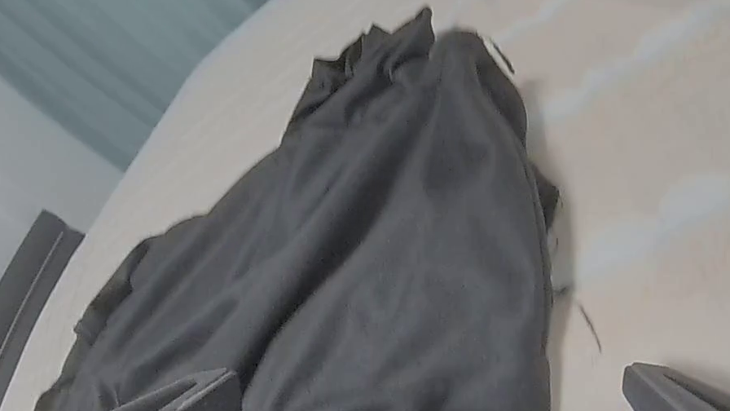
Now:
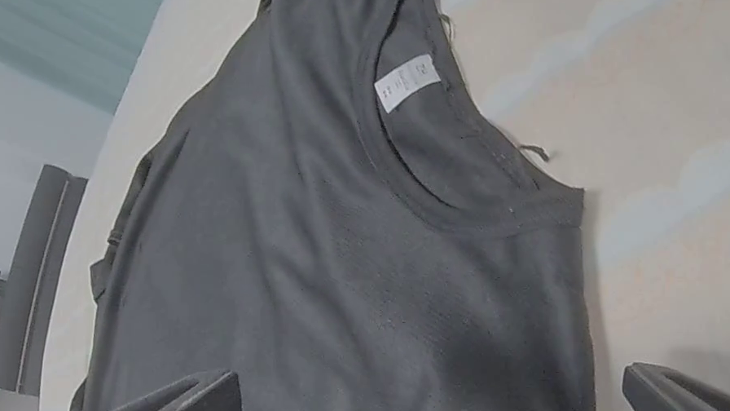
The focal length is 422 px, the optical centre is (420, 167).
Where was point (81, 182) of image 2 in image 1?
[75, 236]
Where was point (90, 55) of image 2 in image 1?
[110, 111]
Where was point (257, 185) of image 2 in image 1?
out of view
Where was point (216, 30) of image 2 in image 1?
[231, 141]
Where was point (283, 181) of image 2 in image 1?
out of view
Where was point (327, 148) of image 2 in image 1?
out of view
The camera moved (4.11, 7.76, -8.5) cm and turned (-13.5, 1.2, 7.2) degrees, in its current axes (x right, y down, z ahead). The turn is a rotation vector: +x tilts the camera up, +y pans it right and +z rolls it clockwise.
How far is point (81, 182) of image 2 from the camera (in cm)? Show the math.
Match in image 1: (75, 236)
Lens distortion: too large to triangulate
Depth ≈ 197.8 cm
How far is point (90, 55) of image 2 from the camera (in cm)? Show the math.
Match in image 1: (110, 111)
Lens distortion: too large to triangulate
Depth ≈ 185.7 cm
